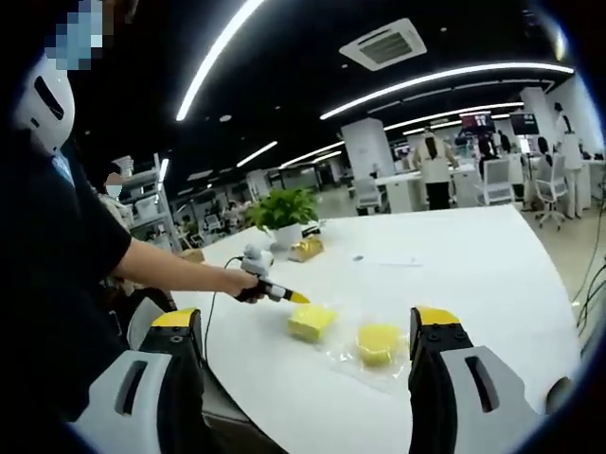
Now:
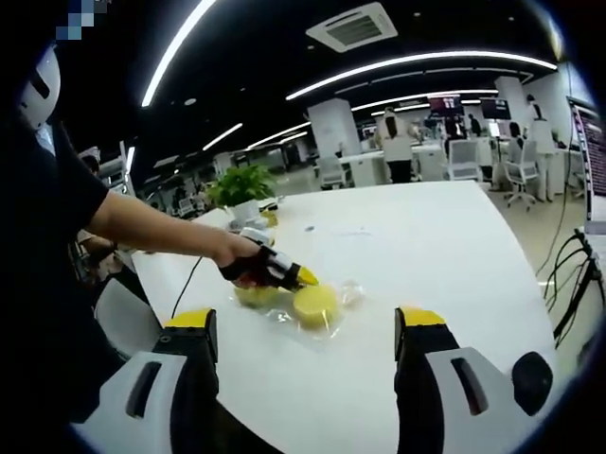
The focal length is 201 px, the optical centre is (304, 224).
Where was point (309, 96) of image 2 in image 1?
[342, 115]
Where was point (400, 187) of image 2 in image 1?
[441, 213]
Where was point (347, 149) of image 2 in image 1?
[381, 170]
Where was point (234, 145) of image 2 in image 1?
[267, 162]
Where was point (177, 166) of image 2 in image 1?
[210, 181]
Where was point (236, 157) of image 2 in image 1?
[269, 175]
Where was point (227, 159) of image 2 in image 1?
[261, 176]
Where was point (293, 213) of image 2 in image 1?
[336, 238]
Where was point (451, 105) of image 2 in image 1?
[482, 122]
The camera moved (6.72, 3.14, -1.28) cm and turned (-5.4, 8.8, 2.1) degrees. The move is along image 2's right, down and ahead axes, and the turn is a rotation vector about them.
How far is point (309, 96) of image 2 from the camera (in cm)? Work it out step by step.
Match in image 1: (342, 115)
Lens distortion: too large to triangulate
Depth by eye ≈ 441.6 cm
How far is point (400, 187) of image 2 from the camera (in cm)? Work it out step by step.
Match in image 1: (441, 213)
Lens distortion: too large to triangulate
Depth by eye ≈ 93.5 cm
